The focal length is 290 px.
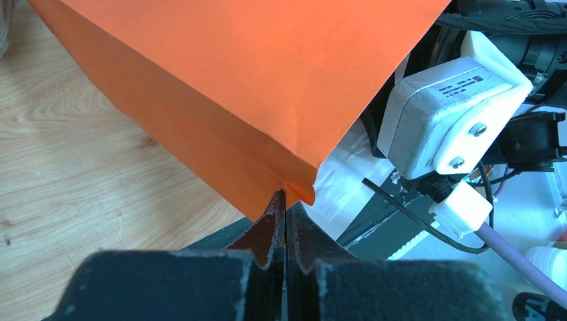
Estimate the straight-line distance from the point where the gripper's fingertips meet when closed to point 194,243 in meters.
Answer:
0.200

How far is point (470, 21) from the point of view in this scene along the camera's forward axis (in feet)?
0.444

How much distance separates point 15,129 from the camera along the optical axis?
247 millimetres

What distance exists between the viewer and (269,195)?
0.143 meters

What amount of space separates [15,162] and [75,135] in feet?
0.160

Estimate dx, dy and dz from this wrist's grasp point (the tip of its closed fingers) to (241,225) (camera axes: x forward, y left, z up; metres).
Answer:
(0.188, 0.054, -0.055)

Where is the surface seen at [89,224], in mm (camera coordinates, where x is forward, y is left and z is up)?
(267, 186, -57)

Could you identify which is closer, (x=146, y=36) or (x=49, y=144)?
(x=146, y=36)

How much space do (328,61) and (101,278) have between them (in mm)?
96

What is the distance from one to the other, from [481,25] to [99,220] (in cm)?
32.7

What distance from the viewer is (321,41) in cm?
10.9

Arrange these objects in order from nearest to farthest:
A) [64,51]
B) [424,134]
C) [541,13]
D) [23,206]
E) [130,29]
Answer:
[424,134]
[130,29]
[541,13]
[23,206]
[64,51]

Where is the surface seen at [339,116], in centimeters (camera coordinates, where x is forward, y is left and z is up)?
(9.7, -1.7, 1.6)

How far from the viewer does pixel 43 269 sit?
250 millimetres

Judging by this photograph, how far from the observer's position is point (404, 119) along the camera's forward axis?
0.115 meters

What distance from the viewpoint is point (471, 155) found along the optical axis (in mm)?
123

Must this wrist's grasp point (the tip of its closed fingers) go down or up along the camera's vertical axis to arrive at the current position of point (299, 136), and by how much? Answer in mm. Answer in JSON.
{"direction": "up", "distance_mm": 26}

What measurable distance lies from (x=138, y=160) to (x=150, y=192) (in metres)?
0.034

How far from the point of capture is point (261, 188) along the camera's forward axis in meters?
0.143

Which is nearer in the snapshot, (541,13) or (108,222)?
(541,13)

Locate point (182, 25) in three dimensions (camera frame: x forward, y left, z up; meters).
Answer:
(0.124, 0.046, 0.059)

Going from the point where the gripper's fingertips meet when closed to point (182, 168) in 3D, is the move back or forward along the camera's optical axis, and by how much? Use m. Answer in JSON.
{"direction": "forward", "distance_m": 0.159}

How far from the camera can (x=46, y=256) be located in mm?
251

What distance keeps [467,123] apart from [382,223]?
34.7 cm

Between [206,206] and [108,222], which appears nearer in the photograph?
[108,222]

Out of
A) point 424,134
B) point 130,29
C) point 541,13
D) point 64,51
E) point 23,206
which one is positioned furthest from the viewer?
point 64,51

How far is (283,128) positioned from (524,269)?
133 mm
